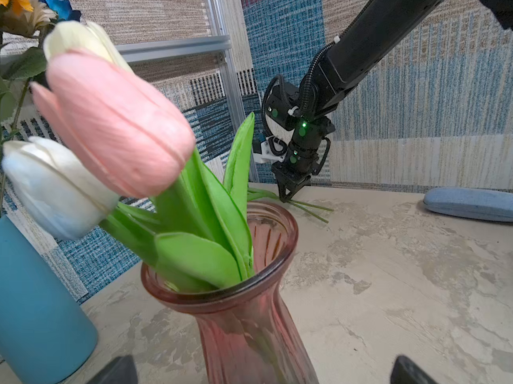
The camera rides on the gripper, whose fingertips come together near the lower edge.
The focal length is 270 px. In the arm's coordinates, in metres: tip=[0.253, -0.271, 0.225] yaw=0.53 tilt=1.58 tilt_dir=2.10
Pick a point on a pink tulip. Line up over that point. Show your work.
Pink tulip: at (128, 133)
Spot straight below the gripper: below the picture
Error right in the picture ≈ -0.018 m
Error up in the picture ≈ 0.015 m
Picture right, in the arm's axes = (cos(yaw), sin(yaw)) = (cos(0.53), sin(0.53)) = (0.863, 0.506)
Picture up, in the arm's axes = (-sin(yaw), cos(yaw)) = (-0.506, 0.863)
Move = error right × picture right + error up × picture up = -0.018 × (0.863, 0.506) + 0.015 × (-0.506, 0.863) = (-0.023, 0.004) m
Goal = tip + move = (0.253, -0.271) + (-0.023, 0.004) = (0.230, -0.267) m
Length of the move = √((-0.023)² + 0.004²) = 0.023 m
Lined up before the move (within 0.02 m)? 0.023 ≥ 0.02, so no
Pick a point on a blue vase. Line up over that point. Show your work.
Blue vase: at (23, 308)
Spot straight below the gripper: below the picture
Error right in the picture ≈ -0.311 m
Error up in the picture ≈ 0.188 m
Picture right, in the arm's axes = (cos(yaw), sin(yaw)) = (cos(0.53), sin(0.53)) = (0.863, 0.506)
Picture up, in the arm's axes = (-sin(yaw), cos(yaw)) = (-0.506, 0.863)
Move = error right × picture right + error up × picture up = -0.311 × (0.863, 0.506) + 0.188 × (-0.506, 0.863) = (-0.364, 0.005) m
Goal = tip + move = (0.253, -0.271) + (-0.364, 0.005) = (-0.111, -0.266) m
Length of the move = √((-0.364)² + 0.005²) = 0.364 m
Lined up before the move (within 0.02 m)? 0.364 ≥ 0.02, so no
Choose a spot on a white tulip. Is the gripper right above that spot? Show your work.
White tulip: at (67, 201)
Spot straight below the gripper: below the picture
Error right in the picture ≈ -0.063 m
Error up in the picture ≈ 0.038 m
Picture right, in the arm's axes = (cos(yaw), sin(yaw)) = (cos(0.53), sin(0.53)) = (0.863, 0.506)
Picture up, in the arm's axes = (-sin(yaw), cos(yaw)) = (-0.506, 0.863)
Move = error right × picture right + error up × picture up = -0.063 × (0.863, 0.506) + 0.038 × (-0.506, 0.863) = (-0.074, 0.001) m
Goal = tip + move = (0.253, -0.271) + (-0.074, 0.001) = (0.179, -0.270) m
Length of the move = √((-0.074)² + 0.001²) = 0.074 m
Lined up (within 0.02 m)? 0.074 ≥ 0.02, so no
